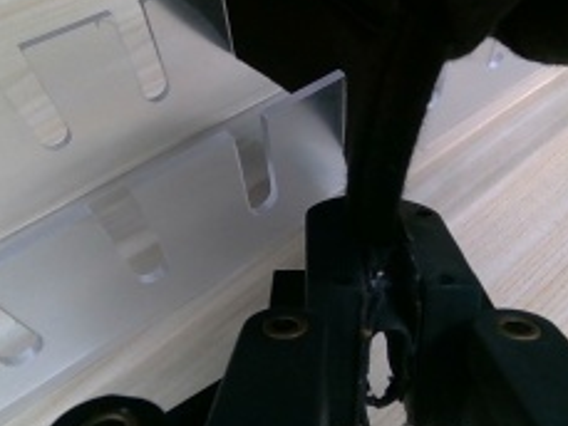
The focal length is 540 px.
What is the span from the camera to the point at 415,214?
0.106 metres

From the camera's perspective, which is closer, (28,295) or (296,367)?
(296,367)

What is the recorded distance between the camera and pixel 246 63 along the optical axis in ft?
0.688

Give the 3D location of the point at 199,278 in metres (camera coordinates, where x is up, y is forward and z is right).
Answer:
(-0.021, 0.176, -0.027)

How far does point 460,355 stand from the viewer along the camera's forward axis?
78 millimetres

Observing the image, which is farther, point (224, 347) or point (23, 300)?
point (224, 347)

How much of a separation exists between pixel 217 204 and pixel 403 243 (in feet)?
0.239

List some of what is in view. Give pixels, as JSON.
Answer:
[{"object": "clear slotted rack", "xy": [31, 281]}]

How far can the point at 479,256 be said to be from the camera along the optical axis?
19.8cm

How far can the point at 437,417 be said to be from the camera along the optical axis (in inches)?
3.18

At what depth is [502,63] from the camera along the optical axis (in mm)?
220

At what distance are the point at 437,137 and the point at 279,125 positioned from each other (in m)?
0.106

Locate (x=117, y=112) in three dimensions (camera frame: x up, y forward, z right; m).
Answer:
(0.035, 0.195, -0.058)

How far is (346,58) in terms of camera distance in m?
0.138

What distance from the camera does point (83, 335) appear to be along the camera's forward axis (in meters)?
0.155

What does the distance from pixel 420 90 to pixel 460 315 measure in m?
0.033

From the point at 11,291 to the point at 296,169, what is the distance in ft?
0.276

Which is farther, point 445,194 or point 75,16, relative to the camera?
point 75,16
